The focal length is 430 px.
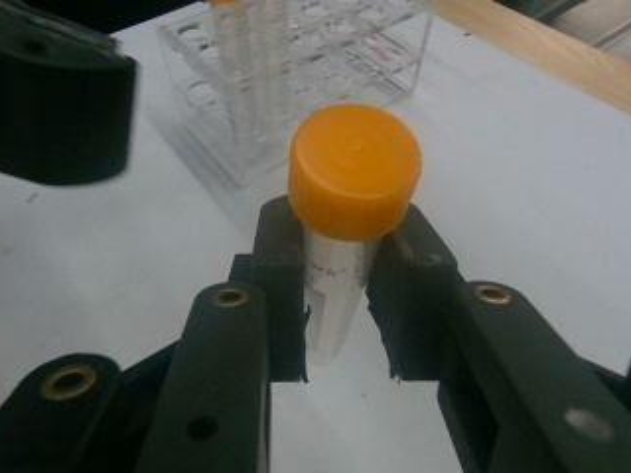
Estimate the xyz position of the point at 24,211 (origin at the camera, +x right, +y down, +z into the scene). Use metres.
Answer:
(-0.179, -0.015, 0.258)

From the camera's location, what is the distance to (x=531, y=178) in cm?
27.7

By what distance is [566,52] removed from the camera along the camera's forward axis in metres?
0.40

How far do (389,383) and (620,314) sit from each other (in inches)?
5.00

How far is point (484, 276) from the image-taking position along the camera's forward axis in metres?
0.23

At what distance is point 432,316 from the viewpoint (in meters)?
0.08

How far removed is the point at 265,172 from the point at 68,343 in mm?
148

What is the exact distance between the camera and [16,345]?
0.21 metres

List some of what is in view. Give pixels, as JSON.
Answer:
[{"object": "orange-capped tube", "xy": [342, 231]}]

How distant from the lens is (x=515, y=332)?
0.07 m

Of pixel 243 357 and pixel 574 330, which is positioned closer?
pixel 243 357

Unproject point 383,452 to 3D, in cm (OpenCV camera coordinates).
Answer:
(2.9, 9.3, 18.4)

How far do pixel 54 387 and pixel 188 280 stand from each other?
7.01 inches

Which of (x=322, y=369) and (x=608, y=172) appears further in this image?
(x=608, y=172)

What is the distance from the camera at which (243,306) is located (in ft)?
0.23

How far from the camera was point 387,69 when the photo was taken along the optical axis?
0.967 ft

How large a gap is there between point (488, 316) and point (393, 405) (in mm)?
142

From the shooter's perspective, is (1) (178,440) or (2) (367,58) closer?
(1) (178,440)
